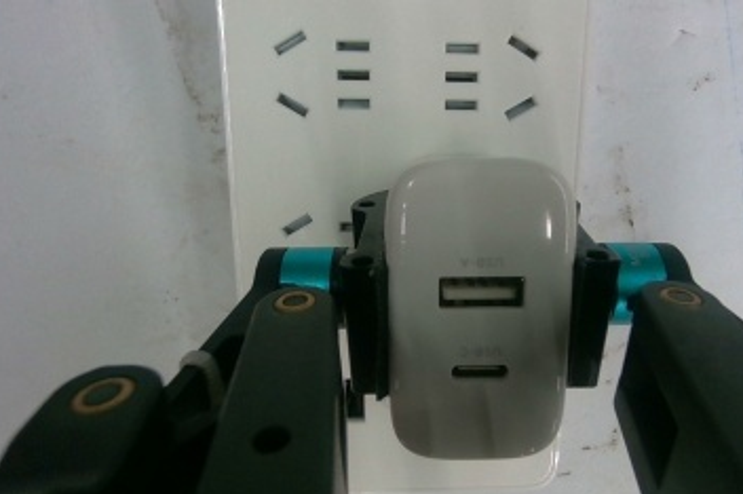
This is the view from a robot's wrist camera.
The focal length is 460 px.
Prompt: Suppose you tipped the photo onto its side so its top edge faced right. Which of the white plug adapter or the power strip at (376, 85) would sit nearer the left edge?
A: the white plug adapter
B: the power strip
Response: A

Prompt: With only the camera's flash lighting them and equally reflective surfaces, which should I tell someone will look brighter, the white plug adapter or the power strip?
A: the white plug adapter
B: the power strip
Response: A

